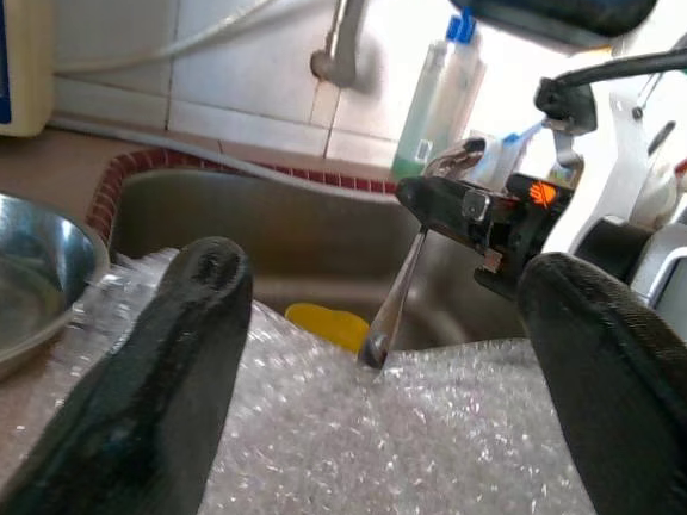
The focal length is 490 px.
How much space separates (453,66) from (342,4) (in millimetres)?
144

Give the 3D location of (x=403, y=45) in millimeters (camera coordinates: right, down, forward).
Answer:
(74, -261, 582)

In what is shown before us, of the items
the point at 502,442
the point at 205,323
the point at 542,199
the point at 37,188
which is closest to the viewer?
the point at 205,323

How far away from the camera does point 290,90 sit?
22.15 inches

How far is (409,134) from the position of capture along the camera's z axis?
59.2 cm

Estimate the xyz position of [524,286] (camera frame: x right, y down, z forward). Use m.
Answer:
(0.040, 0.006, 0.104)

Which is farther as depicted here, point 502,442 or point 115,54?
point 115,54

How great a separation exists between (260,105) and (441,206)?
0.376m

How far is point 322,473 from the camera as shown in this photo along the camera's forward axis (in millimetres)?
150

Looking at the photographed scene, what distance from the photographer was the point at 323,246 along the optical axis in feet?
1.854

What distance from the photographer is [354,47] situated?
0.563 metres

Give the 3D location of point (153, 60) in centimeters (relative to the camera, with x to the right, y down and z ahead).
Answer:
(-19.9, -20.7, 50.0)

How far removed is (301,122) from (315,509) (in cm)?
50.8

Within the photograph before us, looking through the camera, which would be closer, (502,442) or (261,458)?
(261,458)

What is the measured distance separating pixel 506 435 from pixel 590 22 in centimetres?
56.2

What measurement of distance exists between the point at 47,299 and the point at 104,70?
1.158 feet

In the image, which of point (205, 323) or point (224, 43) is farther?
point (224, 43)

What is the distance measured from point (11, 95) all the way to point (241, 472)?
0.339 m

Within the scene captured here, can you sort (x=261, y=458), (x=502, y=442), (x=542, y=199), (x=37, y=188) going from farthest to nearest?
1. (x=37, y=188)
2. (x=542, y=199)
3. (x=502, y=442)
4. (x=261, y=458)

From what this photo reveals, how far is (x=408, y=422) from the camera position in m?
0.176

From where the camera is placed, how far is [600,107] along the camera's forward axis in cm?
20.2

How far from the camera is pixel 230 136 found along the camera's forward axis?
56.6 centimetres

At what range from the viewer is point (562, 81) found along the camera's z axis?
0.663 ft
